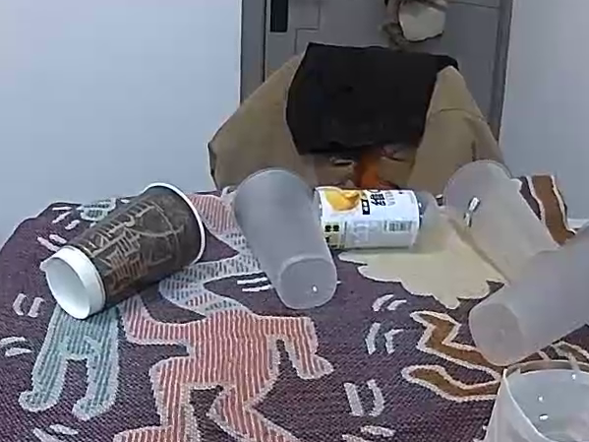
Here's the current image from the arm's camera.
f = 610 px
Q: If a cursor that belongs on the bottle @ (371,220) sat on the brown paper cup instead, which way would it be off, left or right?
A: left
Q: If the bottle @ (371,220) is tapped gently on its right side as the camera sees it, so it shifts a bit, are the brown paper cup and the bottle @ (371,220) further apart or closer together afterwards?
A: closer together
